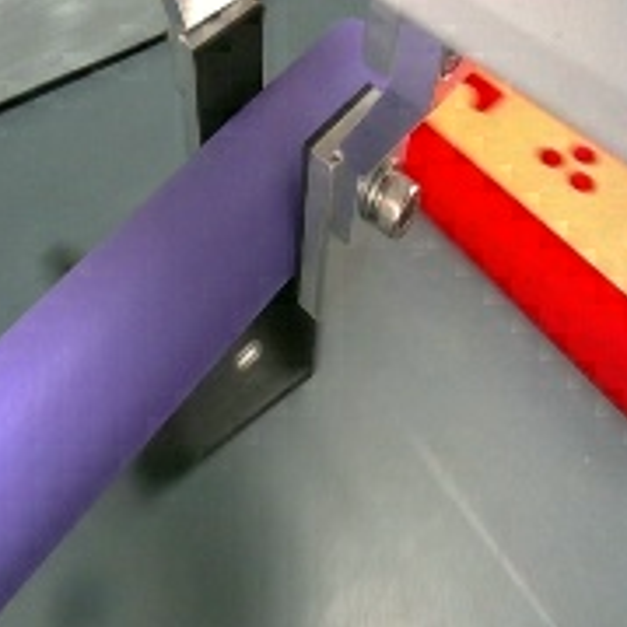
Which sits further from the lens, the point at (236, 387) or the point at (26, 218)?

point at (26, 218)

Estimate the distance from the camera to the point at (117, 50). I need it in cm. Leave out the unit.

44.7

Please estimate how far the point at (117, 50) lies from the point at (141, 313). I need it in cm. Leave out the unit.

38.9

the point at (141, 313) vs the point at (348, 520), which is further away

point at (348, 520)

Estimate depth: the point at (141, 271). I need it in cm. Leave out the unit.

12.1

